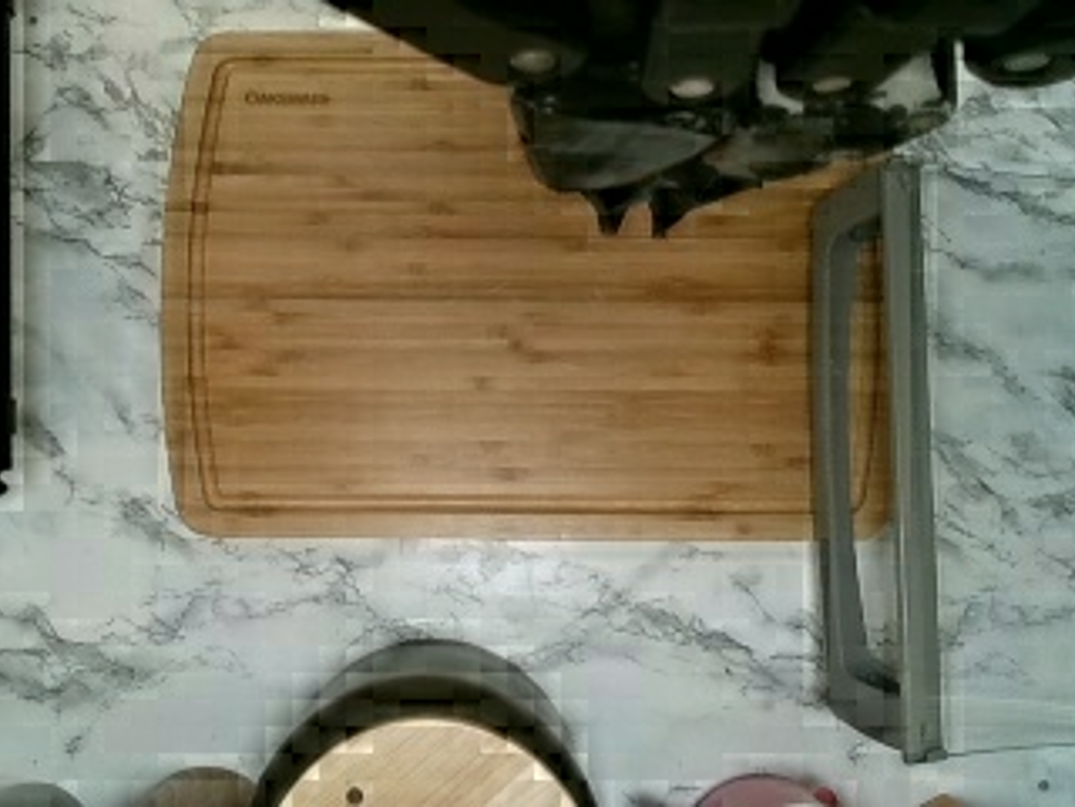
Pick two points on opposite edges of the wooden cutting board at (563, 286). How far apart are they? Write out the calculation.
Physical size ≈ 37.0 cm
Opposite edges: (162, 283), (807, 288)
Size in pixels = √((807 − 162)² + (288 − 283)²) = 645 px
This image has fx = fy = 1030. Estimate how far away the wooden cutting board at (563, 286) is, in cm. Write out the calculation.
Depth = focal length × physical size ÷ size in pixels = 1030 × 37.0 ÷ 645 = 59.1 cm
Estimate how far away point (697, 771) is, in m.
0.580
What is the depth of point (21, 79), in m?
0.632
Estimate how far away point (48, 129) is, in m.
0.628
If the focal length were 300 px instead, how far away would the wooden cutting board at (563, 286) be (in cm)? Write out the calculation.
Depth = focal length × physical size ÷ size in pixels = 300 × 37.0 ÷ 645 = 17.2 cm
